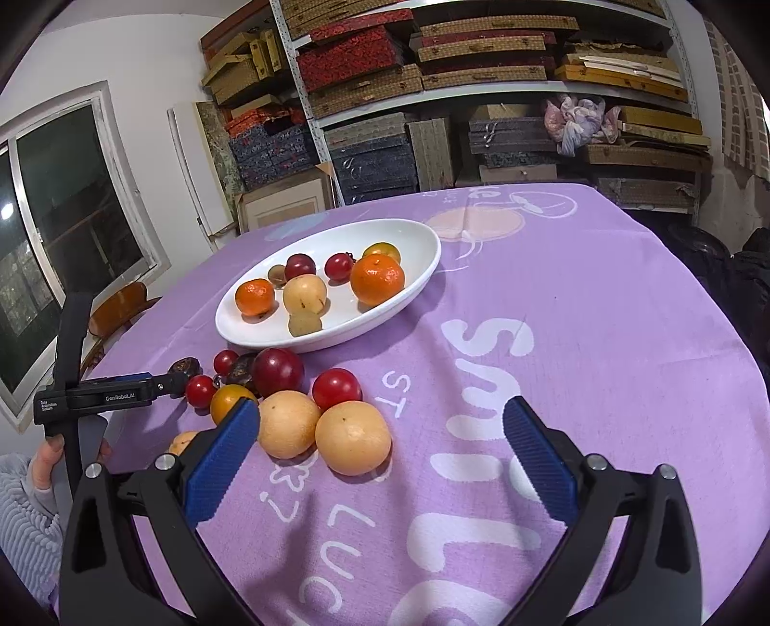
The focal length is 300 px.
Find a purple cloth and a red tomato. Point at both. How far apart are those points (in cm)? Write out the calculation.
Purple cloth: pixel (552, 298), depth ≈ 23.2 cm
Red tomato: pixel (335, 385), depth ≈ 18.1 cm
Gap across the image ≈ 19.1 cm
Depth gap = 23.2 - 18.1 = 5.1 cm
Straight-line distance = sqrt(gap across the image^2 + depth gap^2) = sqrt(19.1^2 + 5.1^2) = 19.8 cm
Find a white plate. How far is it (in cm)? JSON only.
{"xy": [418, 244], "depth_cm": 32.6}
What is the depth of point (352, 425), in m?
0.150
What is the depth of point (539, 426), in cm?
8.2
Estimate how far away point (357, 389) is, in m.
0.186
